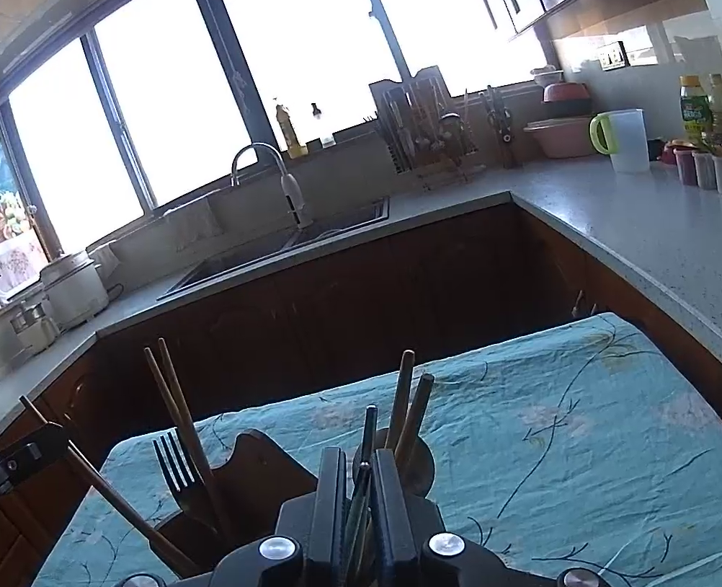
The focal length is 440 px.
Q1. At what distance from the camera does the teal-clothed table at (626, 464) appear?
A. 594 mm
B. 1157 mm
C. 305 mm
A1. C

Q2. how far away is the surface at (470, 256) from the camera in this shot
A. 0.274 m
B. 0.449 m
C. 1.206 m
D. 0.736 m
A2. C

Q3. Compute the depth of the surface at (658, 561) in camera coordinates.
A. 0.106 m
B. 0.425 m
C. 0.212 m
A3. C

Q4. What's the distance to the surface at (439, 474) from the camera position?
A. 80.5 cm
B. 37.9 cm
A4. B

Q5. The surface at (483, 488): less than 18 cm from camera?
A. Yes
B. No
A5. B

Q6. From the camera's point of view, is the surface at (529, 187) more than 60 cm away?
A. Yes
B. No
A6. A

